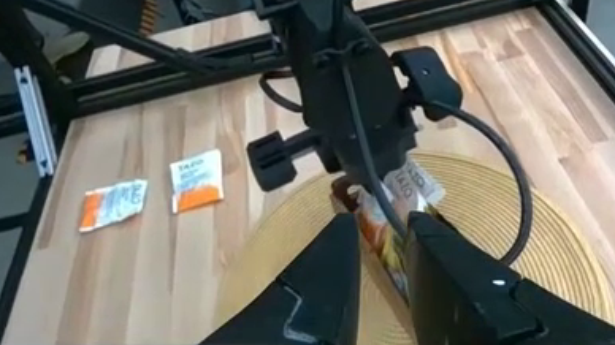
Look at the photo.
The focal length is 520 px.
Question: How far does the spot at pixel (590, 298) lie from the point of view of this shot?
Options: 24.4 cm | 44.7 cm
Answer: 44.7 cm

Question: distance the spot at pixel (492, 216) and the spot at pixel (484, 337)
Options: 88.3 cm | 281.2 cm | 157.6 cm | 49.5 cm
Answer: 49.5 cm

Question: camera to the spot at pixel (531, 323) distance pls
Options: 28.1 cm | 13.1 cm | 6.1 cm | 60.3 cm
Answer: 6.1 cm

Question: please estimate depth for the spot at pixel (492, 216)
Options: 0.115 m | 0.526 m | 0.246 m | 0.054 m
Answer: 0.526 m

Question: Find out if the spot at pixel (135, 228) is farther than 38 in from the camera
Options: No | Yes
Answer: No

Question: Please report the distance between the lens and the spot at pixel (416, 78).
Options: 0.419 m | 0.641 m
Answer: 0.419 m

